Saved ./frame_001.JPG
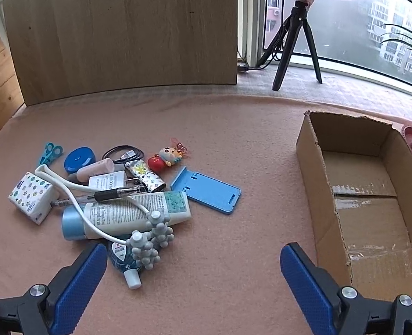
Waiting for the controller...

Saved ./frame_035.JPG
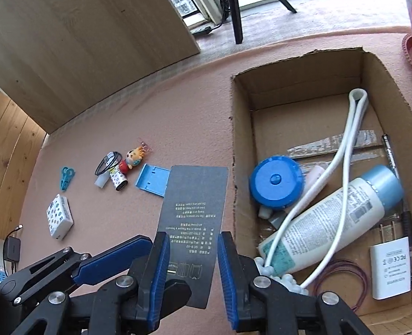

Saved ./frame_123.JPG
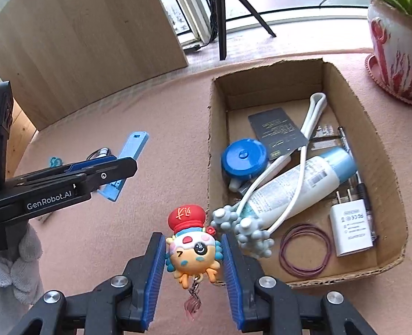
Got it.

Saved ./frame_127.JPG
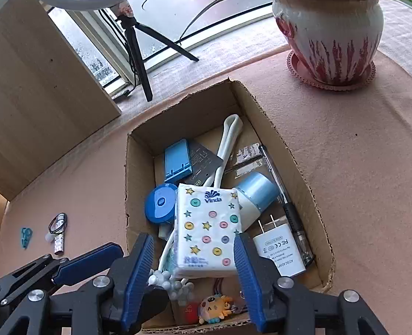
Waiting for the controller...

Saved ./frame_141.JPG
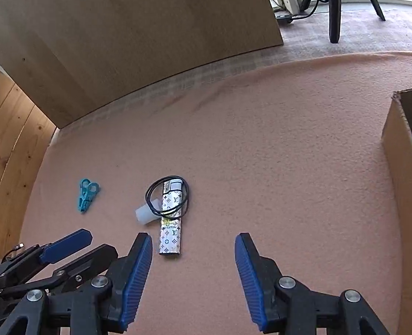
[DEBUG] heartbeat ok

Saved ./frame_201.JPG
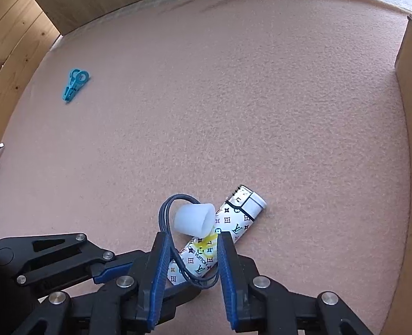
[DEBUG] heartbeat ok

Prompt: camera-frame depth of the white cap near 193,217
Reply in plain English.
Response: The image puts the white cap near 193,217 at a depth of 13.2 cm.

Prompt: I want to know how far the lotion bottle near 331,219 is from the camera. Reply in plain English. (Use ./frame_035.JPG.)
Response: The camera's distance to the lotion bottle near 331,219 comes out to 16.0 cm.

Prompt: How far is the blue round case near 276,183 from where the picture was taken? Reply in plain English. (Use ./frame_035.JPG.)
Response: The camera is separated from the blue round case near 276,183 by 19.4 cm.

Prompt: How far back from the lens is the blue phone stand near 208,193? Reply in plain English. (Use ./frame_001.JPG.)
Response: From where the picture was taken, the blue phone stand near 208,193 is about 26.1 cm away.

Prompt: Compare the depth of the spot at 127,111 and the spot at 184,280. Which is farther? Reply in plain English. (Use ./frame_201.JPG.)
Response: Between the spot at 127,111 and the spot at 184,280, the more distant from the lens is the spot at 127,111.

